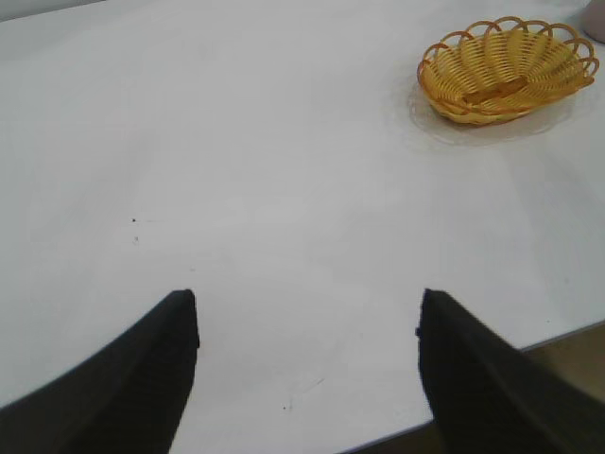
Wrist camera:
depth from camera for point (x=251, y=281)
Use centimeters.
About 36.6cm from the camera.
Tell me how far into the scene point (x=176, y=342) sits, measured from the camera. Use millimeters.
That's 106mm.
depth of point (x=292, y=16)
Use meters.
Around 0.560m.
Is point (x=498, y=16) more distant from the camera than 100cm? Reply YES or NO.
NO
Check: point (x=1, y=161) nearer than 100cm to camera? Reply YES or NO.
YES
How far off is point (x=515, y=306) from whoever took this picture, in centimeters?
35.0cm or so.
